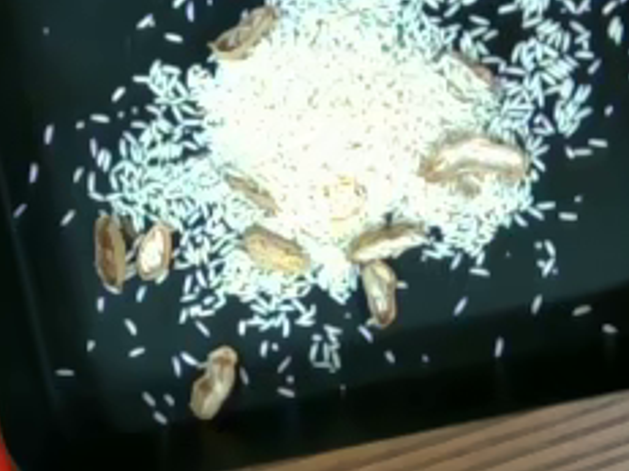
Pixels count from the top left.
Q: Say the depth of the spot at (401, 330).
A: ~32.4cm
Q: Where along the depth axis is the spot at (17, 181), counting from the camera?
A: ~31.1cm
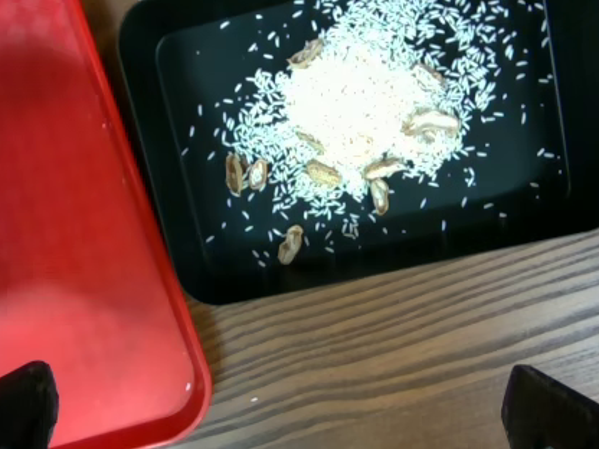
Q: Say the depth of the spot at (84, 343).
A: ~33.4cm
Q: Where along the depth axis is the spot at (333, 264), counting from the camera?
A: ~31.6cm
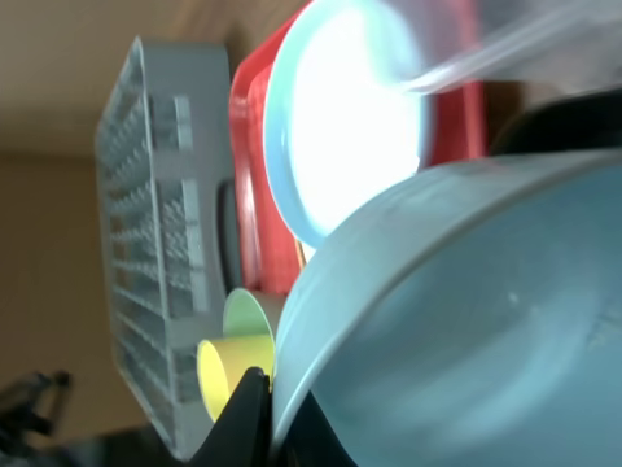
Q: Say the depth of the spot at (218, 376).
A: ~37.4cm
Q: Where along the depth axis is the spot at (95, 251), counting from the camera?
A: ~96.5cm
